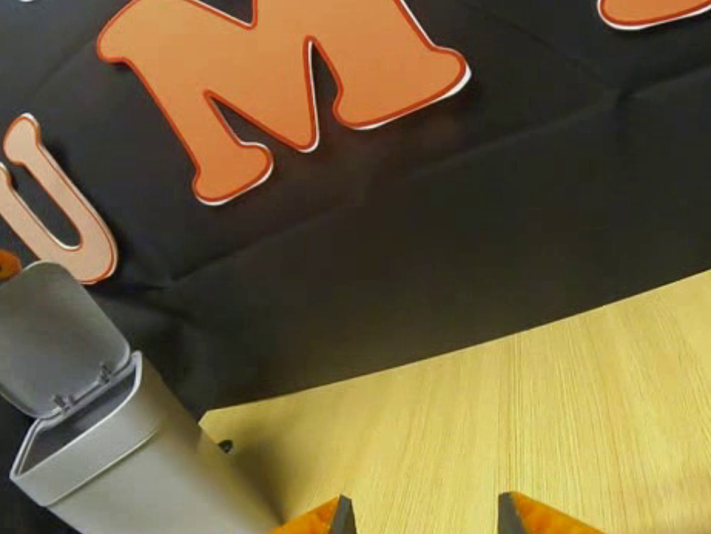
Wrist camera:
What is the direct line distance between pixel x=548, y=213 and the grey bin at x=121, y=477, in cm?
About 57.6 centimetres.
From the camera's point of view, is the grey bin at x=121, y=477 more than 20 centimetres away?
Yes.
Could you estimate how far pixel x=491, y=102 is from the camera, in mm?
About 474 millimetres.
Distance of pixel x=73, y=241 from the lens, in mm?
About 684 millimetres.
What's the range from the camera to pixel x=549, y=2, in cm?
About 39.6 centimetres.
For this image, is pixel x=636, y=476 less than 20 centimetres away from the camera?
No.
